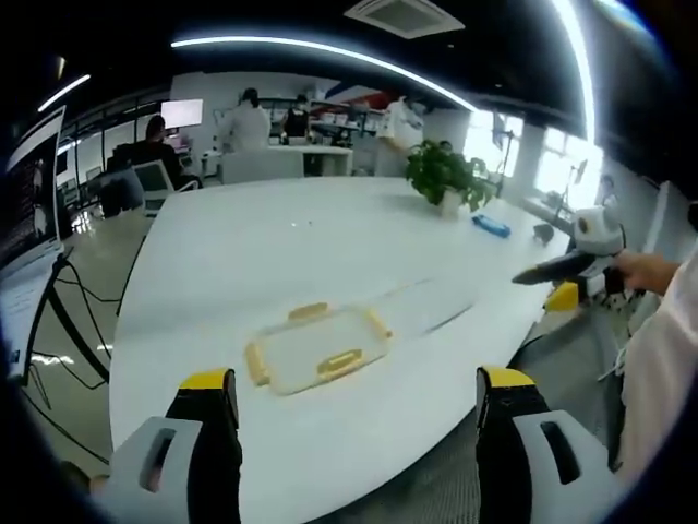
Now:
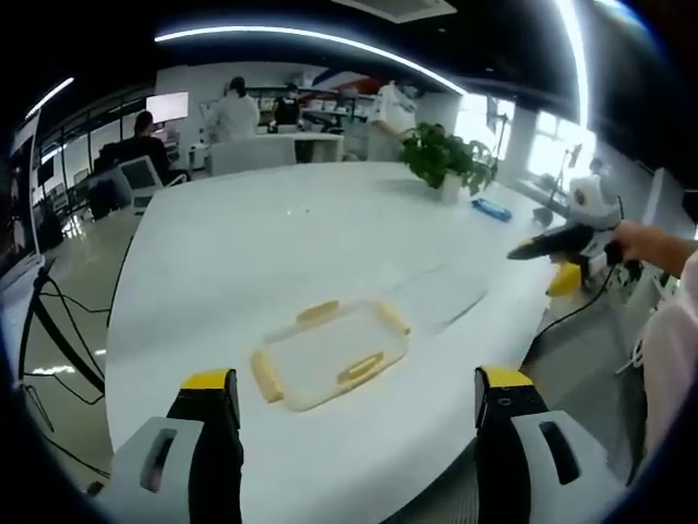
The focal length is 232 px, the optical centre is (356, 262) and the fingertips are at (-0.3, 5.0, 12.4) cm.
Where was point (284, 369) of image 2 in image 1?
[273, 359]
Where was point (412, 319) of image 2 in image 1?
[395, 324]
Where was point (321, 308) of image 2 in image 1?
[311, 308]
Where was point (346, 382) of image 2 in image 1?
[326, 373]
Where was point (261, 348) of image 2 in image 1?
[255, 341]
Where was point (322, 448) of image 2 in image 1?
[299, 429]
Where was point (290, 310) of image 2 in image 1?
[284, 308]
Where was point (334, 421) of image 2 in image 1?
[315, 408]
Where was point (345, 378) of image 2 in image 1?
[325, 368]
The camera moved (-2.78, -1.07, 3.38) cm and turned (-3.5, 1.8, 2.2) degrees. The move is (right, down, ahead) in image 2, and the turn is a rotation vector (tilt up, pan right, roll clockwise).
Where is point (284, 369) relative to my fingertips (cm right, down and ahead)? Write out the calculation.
Match in image 1: (273, 359)
Lens distortion: large, but it has little effect on this depth
Corrected for the turn = (273, 359) rotated by (3.5, -1.8, -2.2) degrees = (270, 347)
Parallax in y = 347 - 369 = -22 px
Pixels from centre = 347 - 262 = 85 px
Depth = (focal length * move down - pixels from centre * move ahead) / parallax = (232 * (-1.07) - 85 * 3.38) / (-22) = (-248.24 - 287.3) / (-22) = -535.54 / (-22) = 24.3 cm
Right of the camera ≈ -8.4 cm
Down from the camera ≈ 12.7 cm
Offset = (right, down, depth) - fingertips = (-8.4, 12.7, 24.3) - (-0.3, 5.0, 12.4) = (-8.1, 7.7, 11.9) cm
Between the fingers? no
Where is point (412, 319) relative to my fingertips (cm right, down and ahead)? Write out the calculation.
Match in image 1: (395, 324)
Lens distortion: small
Corrected for the turn = (395, 324) rotated by (3.5, -1.8, -2.2) degrees = (389, 307)
Parallax in x = 389 - 412 = -23 px
Pixels from centre = 389 - 356 = 33 px
Depth = (focal length * move right - pixels from centre * move ahead) / parallax = (232 * (-2.78) - 33 * 3.38) / (-23) = (-644.96 - 111.54) / (-23) = -756.5 / (-23) = 32.9 cm
Right of the camera ≈ 8.4 cm
Down from the camera ≈ 8.5 cm
Offset = (right, down, depth) - fingertips = (8.4, 8.5, 32.9) - (-0.3, 5.0, 12.4) = (8.7, 3.5, 20.5) cm
Between the fingers? no
